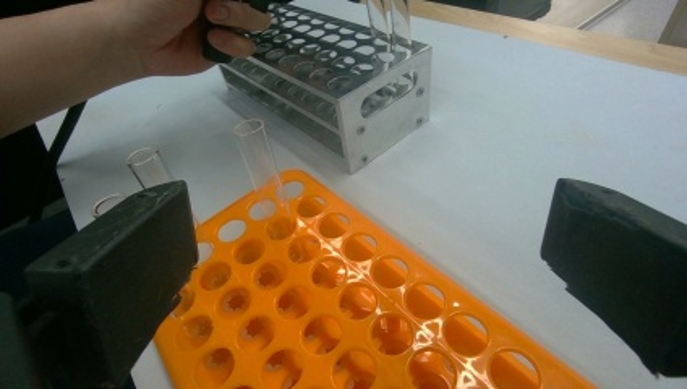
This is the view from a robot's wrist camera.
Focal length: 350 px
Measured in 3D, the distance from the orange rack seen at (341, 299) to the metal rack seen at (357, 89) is 15.4 cm.
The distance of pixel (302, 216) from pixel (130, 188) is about 21.5 cm.
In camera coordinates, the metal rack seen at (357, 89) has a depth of 25.8 cm.
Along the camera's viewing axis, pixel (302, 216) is 21.7 cm out.
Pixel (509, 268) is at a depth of 22.0 cm.
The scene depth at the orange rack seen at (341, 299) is 17.1 cm.
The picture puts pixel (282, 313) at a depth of 17.5 cm.
